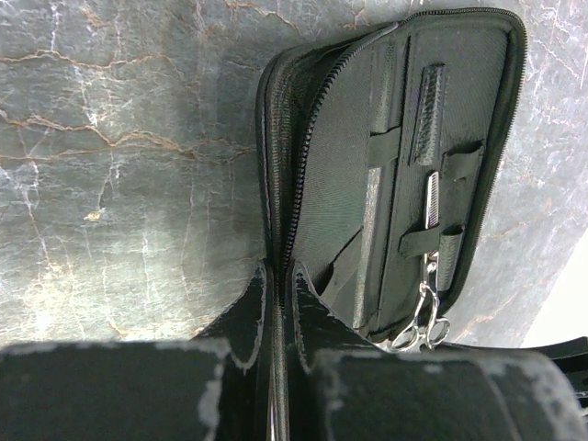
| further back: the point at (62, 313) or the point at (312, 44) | The point at (312, 44) |
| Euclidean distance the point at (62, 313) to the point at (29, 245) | 3.0 cm |
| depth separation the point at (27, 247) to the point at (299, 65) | 3.3 cm |
